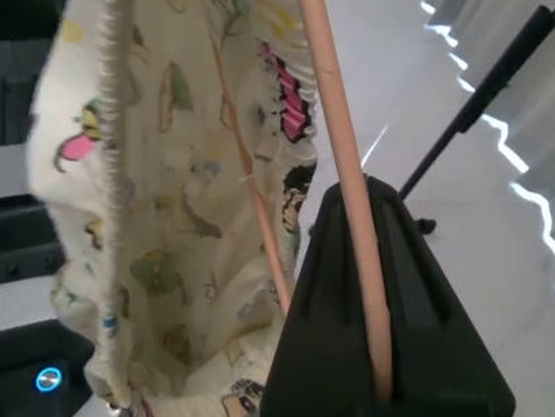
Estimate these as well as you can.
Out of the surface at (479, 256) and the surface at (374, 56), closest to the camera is the surface at (479, 256).
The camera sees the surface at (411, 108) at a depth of 1.6 m.
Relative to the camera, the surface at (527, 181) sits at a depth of 1.4 m.
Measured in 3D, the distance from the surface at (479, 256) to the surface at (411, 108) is 0.6 m.
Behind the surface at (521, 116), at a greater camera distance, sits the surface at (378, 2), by 0.5 m.
